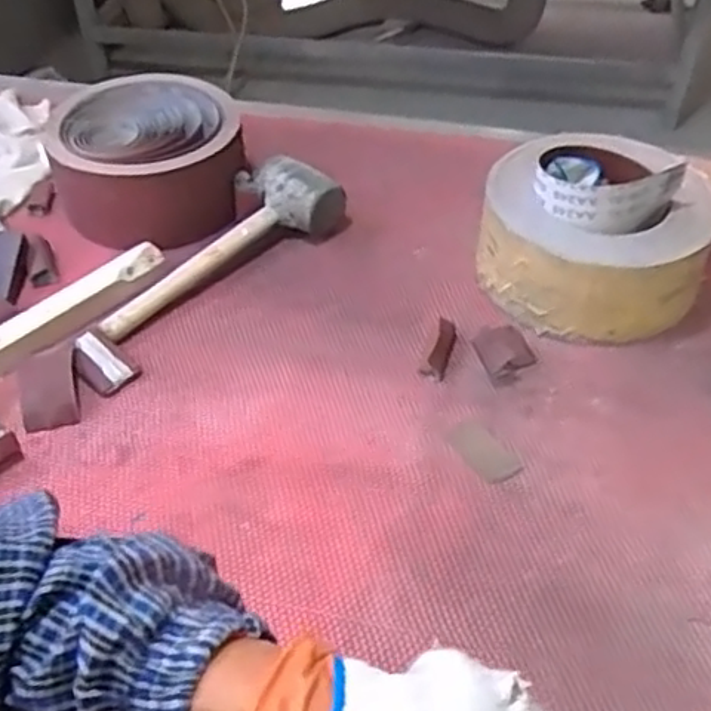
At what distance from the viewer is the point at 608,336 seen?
96.5 centimetres

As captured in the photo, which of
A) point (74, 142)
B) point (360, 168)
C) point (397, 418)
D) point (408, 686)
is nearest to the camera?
point (408, 686)

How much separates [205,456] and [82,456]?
0.124m

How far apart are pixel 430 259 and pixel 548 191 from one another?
19.2cm

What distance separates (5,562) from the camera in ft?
1.181

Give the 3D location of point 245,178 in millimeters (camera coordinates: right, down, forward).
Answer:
(-142, -227, 1089)

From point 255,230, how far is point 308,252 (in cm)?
7.9

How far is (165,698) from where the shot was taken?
32.3 cm

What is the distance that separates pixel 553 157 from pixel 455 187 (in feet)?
0.652

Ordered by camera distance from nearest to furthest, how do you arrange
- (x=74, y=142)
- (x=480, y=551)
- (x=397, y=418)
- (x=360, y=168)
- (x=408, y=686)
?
1. (x=408, y=686)
2. (x=480, y=551)
3. (x=397, y=418)
4. (x=74, y=142)
5. (x=360, y=168)

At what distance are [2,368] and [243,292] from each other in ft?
0.967

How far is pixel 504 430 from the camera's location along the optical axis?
87.7 cm

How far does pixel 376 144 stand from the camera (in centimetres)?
125.6

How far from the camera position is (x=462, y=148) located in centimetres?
122.0

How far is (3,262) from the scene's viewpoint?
104.0 cm

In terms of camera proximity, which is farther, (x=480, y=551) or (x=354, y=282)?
(x=354, y=282)

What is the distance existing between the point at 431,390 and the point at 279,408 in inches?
6.44

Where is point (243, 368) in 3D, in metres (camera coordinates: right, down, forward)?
(-0.124, 0.014, 0.946)

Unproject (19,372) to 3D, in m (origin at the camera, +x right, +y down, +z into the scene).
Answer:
(-0.366, 0.019, 0.921)

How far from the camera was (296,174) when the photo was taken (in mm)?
1070

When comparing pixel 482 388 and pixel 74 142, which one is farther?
pixel 74 142

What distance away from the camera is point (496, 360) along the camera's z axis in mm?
909
